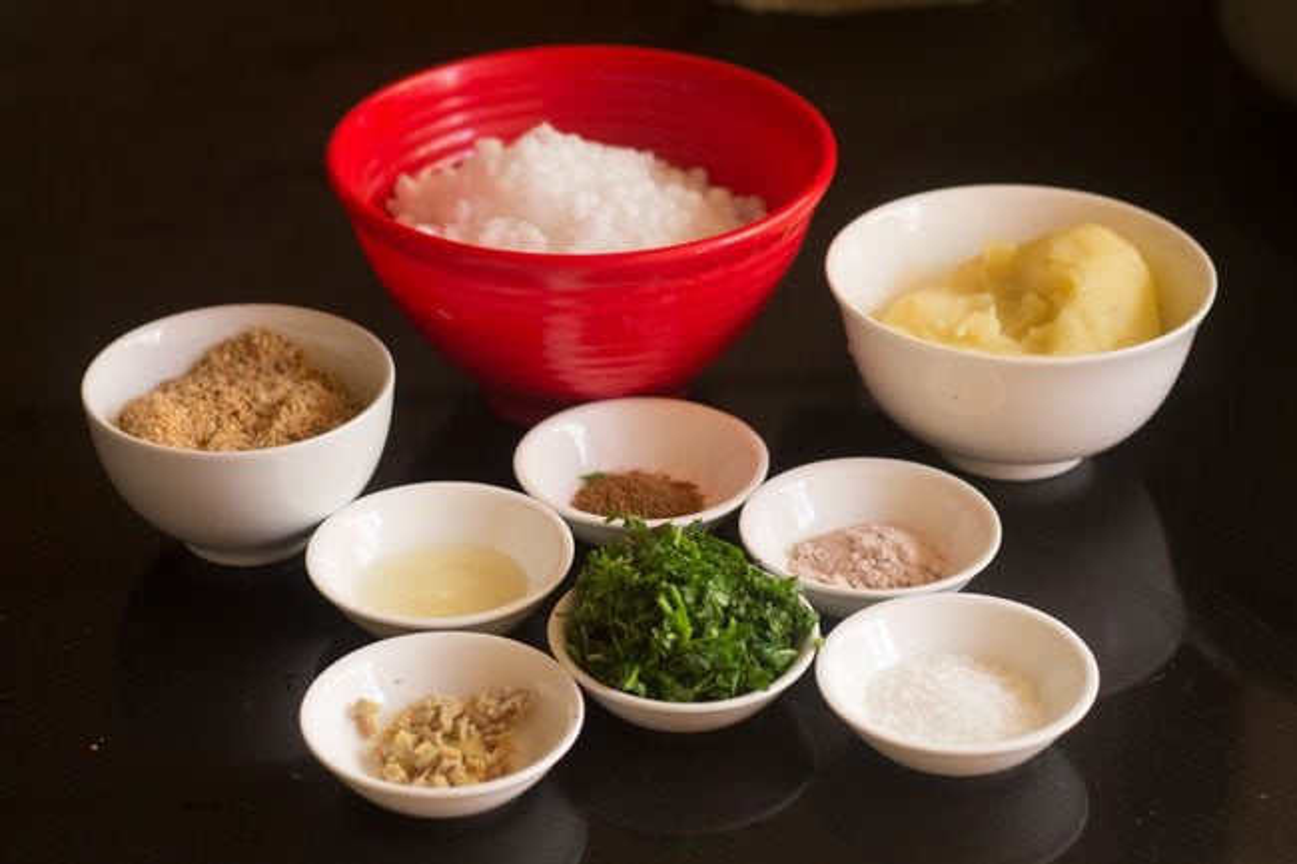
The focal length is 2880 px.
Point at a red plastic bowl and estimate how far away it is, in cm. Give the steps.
Position in the image: (587, 294)
Opposite edges: (356, 234), (823, 194)
Size in pixels = √((823 - 356)² + (234 - 194)²) = 469 px
Actual size ≈ 15.6 cm
Depth = focal length · actual size / size in pixels = 2880 · 15.6 / 469 = 95.8 cm
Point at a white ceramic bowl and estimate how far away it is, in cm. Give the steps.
Position in the image: (998, 386)
Opposite edges: (835, 294), (1182, 366)
Size in pixels = √((1182 - 835)² + (366 - 294)²) = 354 px
Actual size ≈ 11.6 cm
Depth = focal length · actual size / size in pixels = 2880 · 11.6 / 354 = 94.4 cm
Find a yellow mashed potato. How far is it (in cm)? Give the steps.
Position in the image: (1038, 298)
Opposite edges: (882, 314), (1156, 286)
Size in pixels = √((1156 - 882)² + (314 - 286)²) = 275 px
Actual size ≈ 9.1 cm
Depth = focal length · actual size / size in pixels = 2880 · 9.1 / 275 = 95.3 cm
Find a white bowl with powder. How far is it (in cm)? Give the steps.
Position in the image: (956, 681)
Opposite edges: (817, 673), (1098, 689)
Size in pixels = √((1098 - 817)² + (689 - 673)²) = 281 px
Actual size ≈ 8.2 cm
Depth = focal length · actual size / size in pixels = 2880 · 8.2 / 281 = 84.0 cm
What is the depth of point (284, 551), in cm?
91.9
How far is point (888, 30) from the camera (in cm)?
122.7
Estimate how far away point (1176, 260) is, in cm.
97.4
